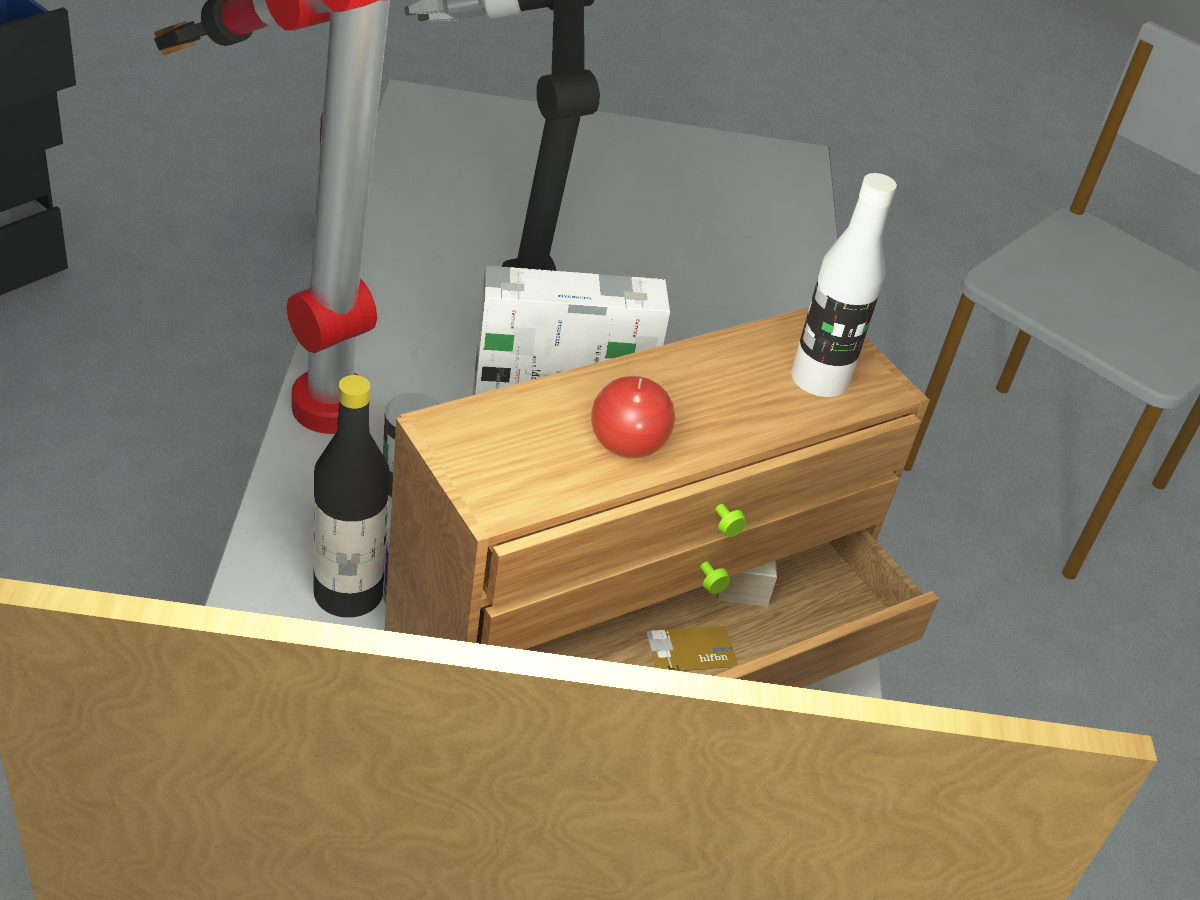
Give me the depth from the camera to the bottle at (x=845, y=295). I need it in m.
1.38m
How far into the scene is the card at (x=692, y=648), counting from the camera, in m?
1.52m
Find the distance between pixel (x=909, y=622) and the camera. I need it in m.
1.53m
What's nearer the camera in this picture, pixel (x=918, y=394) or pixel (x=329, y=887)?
Pixel (x=329, y=887)
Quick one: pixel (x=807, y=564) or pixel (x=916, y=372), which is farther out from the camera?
Pixel (x=916, y=372)
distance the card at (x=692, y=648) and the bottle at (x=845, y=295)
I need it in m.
0.40m
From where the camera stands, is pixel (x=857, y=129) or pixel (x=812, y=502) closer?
Pixel (x=812, y=502)
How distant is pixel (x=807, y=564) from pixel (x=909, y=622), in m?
0.14m
